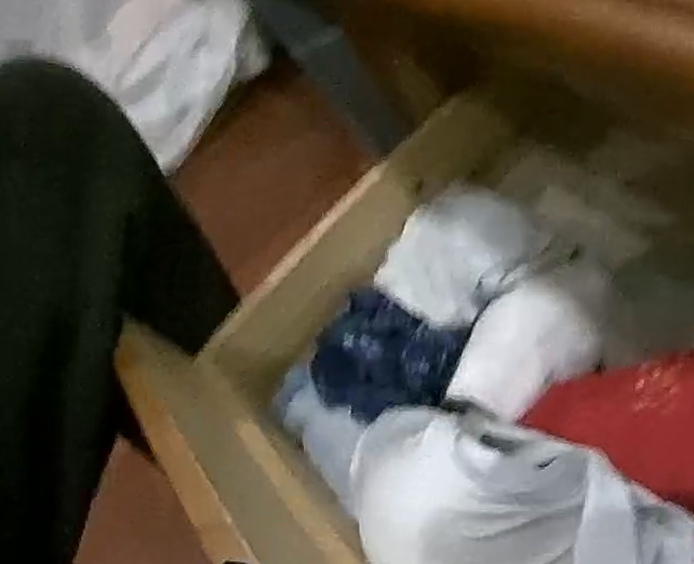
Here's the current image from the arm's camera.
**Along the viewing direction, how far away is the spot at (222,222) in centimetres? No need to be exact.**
100 cm.

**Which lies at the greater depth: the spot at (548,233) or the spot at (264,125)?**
The spot at (264,125).

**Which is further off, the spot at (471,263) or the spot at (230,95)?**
The spot at (230,95).

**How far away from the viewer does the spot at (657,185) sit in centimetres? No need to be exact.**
33 cm.

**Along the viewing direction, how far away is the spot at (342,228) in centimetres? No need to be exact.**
35 cm.

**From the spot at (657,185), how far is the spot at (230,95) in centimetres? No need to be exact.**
102 cm.

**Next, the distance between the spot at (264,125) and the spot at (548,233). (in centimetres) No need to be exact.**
84 cm.

